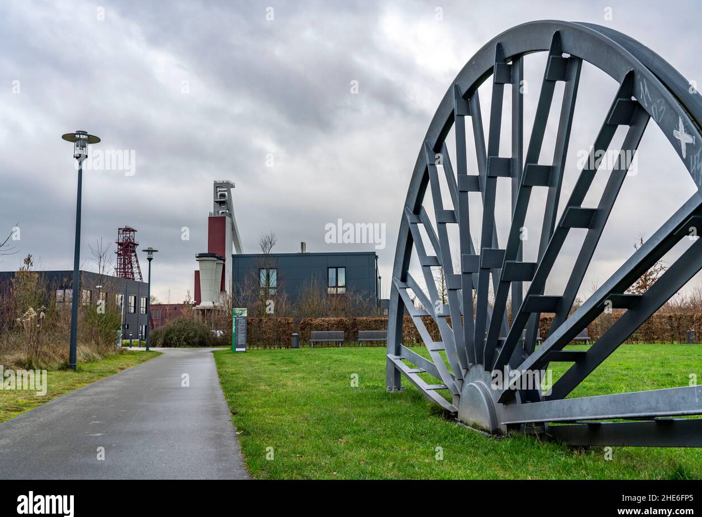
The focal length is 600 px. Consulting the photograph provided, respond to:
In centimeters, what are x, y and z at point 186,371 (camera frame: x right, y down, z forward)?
(-509, 352, 1871)

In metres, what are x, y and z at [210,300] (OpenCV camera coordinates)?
(-13.14, 3.95, 56.20)

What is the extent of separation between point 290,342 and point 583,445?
2846 cm

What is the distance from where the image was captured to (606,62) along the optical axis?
4.70 m

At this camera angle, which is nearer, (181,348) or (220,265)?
(181,348)

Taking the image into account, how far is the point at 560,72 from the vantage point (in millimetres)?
5380

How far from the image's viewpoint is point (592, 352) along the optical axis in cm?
534

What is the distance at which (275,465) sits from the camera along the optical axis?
5.54 metres

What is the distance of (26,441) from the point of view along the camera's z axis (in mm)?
7273

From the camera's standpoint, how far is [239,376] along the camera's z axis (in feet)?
52.6

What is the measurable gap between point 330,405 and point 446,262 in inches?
126

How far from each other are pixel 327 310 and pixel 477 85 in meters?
30.1

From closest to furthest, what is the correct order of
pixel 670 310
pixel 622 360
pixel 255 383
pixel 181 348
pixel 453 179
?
pixel 453 179 < pixel 255 383 < pixel 622 360 < pixel 670 310 < pixel 181 348

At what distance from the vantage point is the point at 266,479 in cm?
512

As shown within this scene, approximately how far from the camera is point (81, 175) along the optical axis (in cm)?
1832

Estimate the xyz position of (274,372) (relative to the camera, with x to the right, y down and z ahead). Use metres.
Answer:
(-2.09, 3.12, 16.42)

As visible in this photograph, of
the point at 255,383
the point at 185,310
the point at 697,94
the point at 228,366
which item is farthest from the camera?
the point at 185,310

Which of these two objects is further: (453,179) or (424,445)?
(453,179)

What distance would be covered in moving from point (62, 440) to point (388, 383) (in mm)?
5346

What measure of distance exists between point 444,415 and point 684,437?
156 inches

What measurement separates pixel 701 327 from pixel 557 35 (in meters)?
28.2

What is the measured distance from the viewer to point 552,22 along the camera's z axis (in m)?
5.47

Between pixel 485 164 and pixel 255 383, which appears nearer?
pixel 485 164
